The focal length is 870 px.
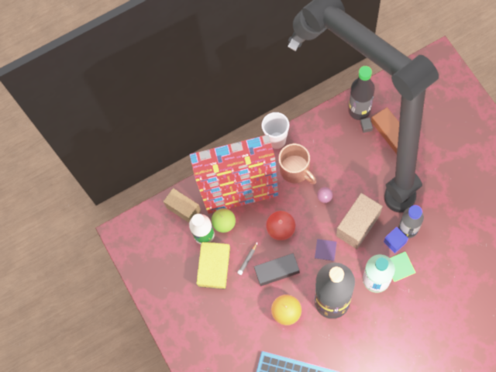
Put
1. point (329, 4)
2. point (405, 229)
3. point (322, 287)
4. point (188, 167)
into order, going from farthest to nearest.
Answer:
point (188, 167) > point (405, 229) > point (322, 287) > point (329, 4)

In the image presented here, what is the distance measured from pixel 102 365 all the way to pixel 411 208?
1229mm

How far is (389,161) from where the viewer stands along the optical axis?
89.12 inches

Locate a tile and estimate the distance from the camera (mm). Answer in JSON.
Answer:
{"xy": [325, 249], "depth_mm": 2196}

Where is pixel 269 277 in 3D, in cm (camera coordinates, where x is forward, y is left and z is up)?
(215.0, -5.3, -22.6)

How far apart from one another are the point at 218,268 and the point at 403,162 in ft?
1.772

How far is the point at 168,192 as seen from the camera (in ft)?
7.459

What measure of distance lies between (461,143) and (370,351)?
0.597m

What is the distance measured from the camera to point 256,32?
247.0cm

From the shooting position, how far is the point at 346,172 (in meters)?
2.261

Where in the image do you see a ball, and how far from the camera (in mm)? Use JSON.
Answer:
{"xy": [325, 194], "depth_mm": 2204}

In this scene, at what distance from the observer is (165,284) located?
7.202 feet

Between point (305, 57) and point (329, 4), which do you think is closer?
point (329, 4)

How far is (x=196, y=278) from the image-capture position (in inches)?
86.44

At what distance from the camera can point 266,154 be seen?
1984 mm

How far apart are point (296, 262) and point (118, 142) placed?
760 mm

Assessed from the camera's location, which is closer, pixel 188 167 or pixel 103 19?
pixel 103 19

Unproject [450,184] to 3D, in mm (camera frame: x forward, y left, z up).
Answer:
(2234, -523, 5)

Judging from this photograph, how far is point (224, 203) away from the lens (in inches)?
86.59
